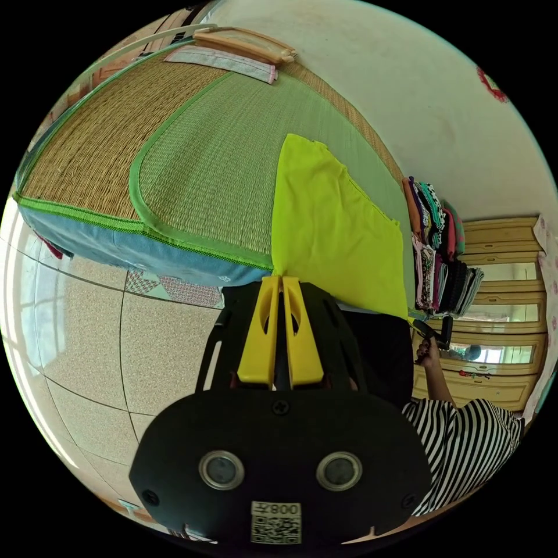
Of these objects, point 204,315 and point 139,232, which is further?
point 204,315

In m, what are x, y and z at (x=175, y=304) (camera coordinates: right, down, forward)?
(-0.876, 0.176, 1.193)

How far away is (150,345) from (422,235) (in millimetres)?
2973

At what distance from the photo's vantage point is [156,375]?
1.052 metres

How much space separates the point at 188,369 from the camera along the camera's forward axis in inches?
47.93

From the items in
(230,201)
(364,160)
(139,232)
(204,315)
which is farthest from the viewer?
(204,315)

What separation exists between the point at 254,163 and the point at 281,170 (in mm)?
95

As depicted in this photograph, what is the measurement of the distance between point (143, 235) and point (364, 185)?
112.9 centimetres

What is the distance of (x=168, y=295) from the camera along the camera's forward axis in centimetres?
116.1

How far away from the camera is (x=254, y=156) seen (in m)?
0.440

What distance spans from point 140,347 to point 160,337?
0.721 feet

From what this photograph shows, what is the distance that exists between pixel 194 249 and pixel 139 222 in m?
0.146

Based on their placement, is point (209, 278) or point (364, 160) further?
point (364, 160)

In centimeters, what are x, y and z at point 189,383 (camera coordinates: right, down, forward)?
(-84.4, 92.7, 120.4)

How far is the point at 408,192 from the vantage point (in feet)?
4.720

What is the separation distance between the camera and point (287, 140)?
1.650ft

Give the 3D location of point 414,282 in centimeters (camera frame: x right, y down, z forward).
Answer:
(145.2, -1.0, 142.0)

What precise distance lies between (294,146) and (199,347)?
1.562 metres

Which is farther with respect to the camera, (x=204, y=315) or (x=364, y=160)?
(x=204, y=315)

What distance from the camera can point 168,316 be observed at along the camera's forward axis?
1.160 metres

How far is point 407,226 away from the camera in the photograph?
53.53 inches

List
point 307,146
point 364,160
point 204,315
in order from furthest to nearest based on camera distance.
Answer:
point 204,315
point 364,160
point 307,146

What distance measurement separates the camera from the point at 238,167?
1.343 feet
